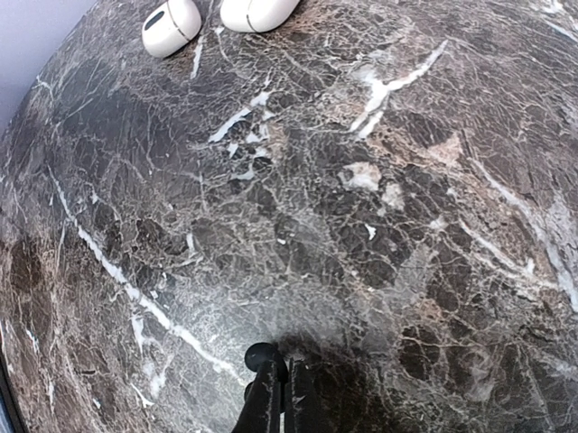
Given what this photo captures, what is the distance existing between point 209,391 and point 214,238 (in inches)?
2.73

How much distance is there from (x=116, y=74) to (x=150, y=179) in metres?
0.13

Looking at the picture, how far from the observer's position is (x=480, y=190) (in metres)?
0.10

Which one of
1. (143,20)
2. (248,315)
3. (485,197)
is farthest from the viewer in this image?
(143,20)

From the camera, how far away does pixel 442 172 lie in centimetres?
10.6

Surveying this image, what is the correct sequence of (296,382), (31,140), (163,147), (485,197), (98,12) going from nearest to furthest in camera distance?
(296,382), (485,197), (163,147), (31,140), (98,12)

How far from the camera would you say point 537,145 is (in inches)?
3.62

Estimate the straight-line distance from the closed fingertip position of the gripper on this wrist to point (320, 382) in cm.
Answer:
2.0

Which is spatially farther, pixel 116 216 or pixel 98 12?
pixel 98 12

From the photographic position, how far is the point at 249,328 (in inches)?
4.70

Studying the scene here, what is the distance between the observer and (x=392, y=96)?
12.1cm

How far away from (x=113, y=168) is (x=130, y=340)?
0.357ft

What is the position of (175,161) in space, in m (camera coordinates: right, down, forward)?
(-0.056, -0.030, 0.158)

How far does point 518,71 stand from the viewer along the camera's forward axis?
0.10 m

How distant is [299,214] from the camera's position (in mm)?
124

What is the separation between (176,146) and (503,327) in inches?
6.83

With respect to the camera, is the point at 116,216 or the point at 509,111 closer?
the point at 509,111

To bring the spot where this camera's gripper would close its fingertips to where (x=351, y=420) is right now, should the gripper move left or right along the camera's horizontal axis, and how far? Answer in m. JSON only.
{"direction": "right", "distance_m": 0.026}

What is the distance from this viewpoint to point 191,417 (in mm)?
118

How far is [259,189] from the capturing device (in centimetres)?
13.3

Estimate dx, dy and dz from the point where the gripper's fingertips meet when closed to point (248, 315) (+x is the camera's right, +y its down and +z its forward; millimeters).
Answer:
(-13, -12, 27)

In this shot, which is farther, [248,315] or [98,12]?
[98,12]

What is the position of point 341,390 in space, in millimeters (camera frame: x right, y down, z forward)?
(22, 63, 100)

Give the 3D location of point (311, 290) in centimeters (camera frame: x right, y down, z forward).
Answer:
(1.2, 2.8, 11.4)

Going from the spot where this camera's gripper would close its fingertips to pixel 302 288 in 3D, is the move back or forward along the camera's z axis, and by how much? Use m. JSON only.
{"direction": "forward", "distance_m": 0.022}

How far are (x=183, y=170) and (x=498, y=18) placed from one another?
186 millimetres

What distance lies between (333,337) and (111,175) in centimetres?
16.4
